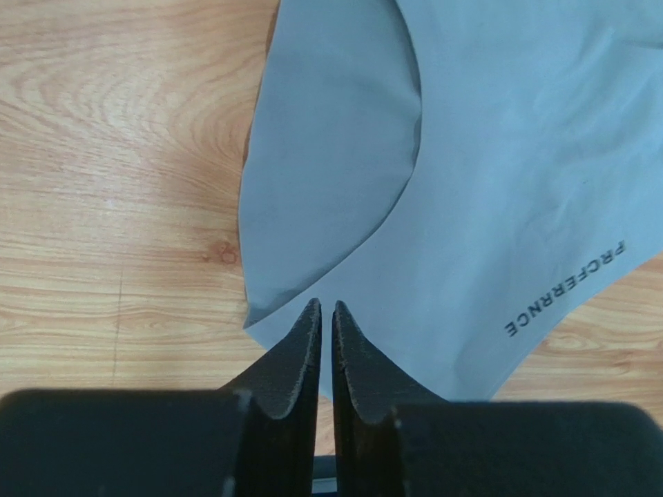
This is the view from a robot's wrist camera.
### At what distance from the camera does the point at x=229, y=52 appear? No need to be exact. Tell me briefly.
That's 16cm.

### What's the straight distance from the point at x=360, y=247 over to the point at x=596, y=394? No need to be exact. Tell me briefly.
It's about 20cm.

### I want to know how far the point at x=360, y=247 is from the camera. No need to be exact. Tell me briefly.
I'd say 20cm.

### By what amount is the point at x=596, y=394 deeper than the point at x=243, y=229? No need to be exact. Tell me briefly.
I'd say 10cm.

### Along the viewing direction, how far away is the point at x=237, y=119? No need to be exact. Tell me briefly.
I'd estimate 17cm.

